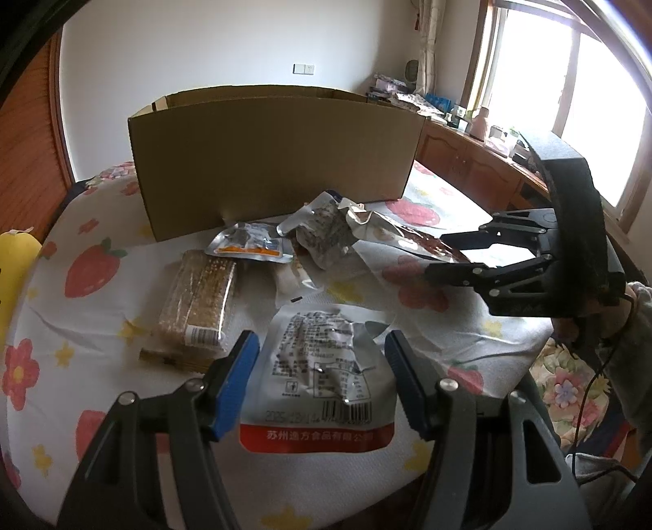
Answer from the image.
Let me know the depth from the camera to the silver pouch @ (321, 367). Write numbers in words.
Ten centimetres.
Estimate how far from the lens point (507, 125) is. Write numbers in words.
One hundred ten centimetres.
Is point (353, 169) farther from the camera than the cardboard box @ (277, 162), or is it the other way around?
Point (353, 169).
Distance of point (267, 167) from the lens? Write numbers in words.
Twenty-one centimetres.
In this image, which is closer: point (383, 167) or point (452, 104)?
Point (383, 167).
